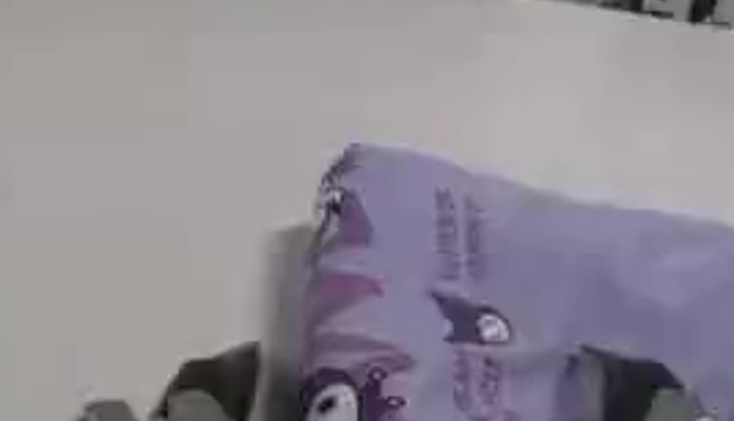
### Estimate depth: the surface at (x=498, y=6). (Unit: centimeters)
59.5 cm

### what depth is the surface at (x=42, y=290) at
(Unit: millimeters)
244 mm

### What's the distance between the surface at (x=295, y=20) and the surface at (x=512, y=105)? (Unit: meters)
0.133 m

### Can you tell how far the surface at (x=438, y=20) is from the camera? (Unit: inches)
21.4 in

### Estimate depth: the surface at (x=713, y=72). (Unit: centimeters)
55.3 cm

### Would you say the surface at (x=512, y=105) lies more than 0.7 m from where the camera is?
no

